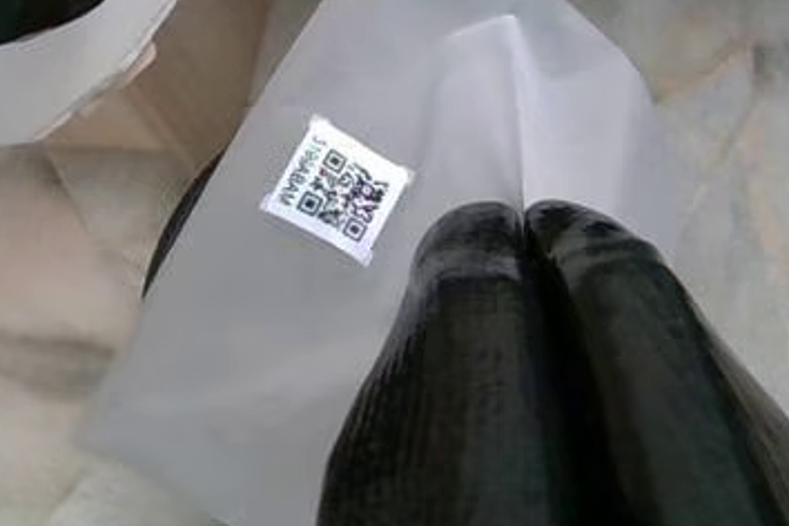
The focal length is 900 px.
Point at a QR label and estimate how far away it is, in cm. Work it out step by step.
Pixel: (342, 190)
Endpoints: (291, 163), (387, 220)
Span in the image = √((387 - 291)² + (220 - 163)²) = 112 px
Real span ≈ 1.6 cm
Distance = focal length × real span / span in the image = 900 × 1.6 / 112 = 12.9 cm
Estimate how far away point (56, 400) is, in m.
0.80
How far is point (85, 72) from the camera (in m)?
0.27
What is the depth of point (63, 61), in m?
0.26
